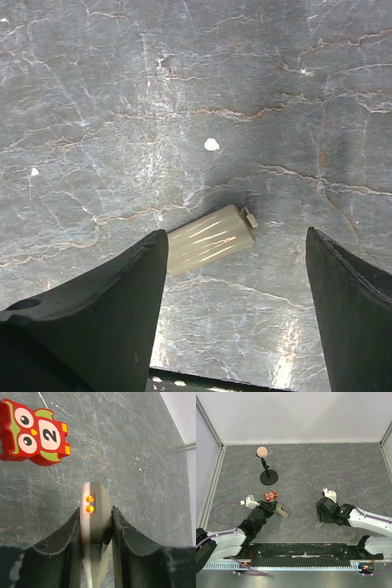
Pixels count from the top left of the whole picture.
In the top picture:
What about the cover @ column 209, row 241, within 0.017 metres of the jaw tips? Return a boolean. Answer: False
